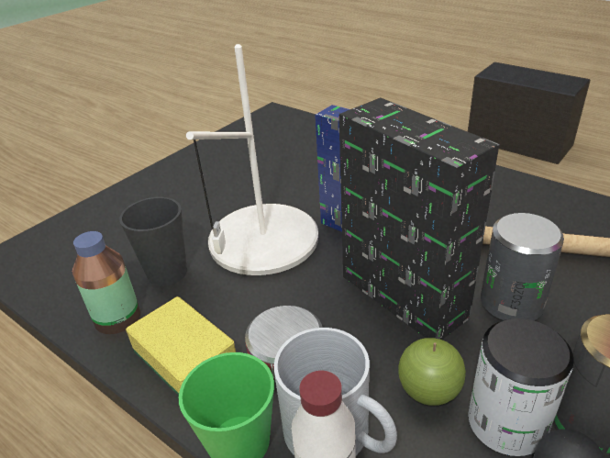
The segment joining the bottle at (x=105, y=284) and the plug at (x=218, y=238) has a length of 144 mm.
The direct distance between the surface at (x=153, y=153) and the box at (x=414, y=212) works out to 2105 mm.
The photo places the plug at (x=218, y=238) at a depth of 573 mm.
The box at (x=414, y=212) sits 534 mm from the camera.
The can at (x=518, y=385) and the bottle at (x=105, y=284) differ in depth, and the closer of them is the can.
